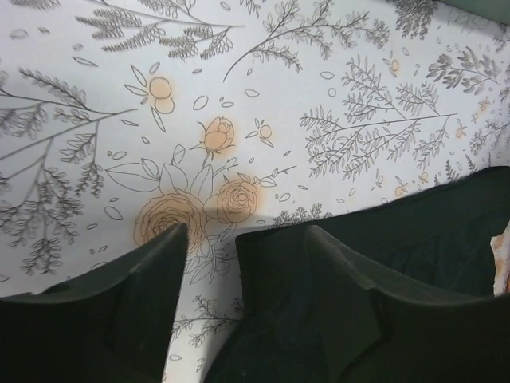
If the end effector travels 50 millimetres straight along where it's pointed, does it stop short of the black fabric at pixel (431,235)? yes
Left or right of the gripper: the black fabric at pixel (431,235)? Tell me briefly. right
